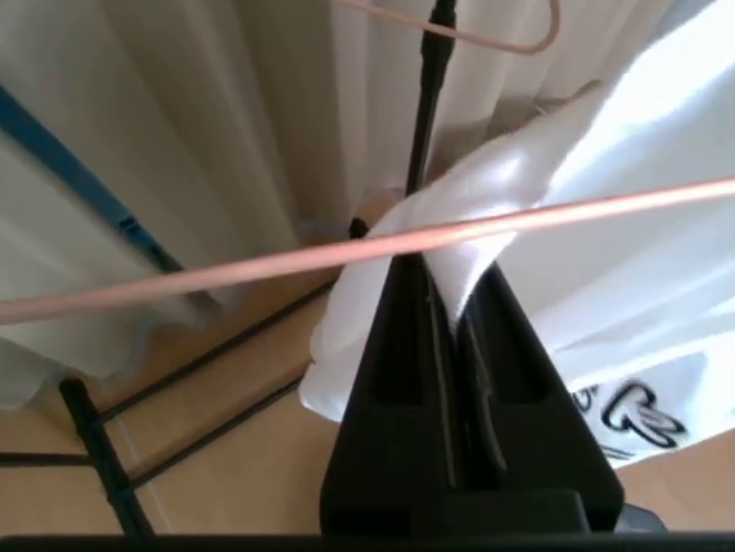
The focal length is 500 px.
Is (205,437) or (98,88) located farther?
(205,437)

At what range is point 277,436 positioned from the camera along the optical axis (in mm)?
1147

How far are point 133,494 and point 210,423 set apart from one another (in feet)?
0.680

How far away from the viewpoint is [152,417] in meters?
1.169

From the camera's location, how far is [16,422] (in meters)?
1.178

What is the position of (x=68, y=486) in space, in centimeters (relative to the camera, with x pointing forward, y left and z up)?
(114.1, 66.0, -46.7)

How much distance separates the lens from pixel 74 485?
1141 mm

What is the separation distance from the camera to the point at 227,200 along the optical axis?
966 mm

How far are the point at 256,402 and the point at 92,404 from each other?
376 mm

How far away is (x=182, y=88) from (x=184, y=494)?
854 millimetres

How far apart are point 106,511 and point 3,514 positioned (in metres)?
0.224

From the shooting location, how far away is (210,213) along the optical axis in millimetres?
958

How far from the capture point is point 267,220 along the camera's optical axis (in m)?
1.059

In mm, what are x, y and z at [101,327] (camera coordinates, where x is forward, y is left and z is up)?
(1066, 548, -106)

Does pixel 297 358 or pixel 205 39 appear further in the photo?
pixel 297 358

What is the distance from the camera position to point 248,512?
42.81 inches

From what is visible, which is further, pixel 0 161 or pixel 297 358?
pixel 297 358

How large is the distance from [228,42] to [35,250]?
0.442 metres

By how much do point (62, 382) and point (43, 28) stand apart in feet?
3.026

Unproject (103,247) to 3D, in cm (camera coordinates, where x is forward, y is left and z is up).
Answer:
(84.1, 42.9, 4.6)

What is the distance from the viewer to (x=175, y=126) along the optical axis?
2.462ft
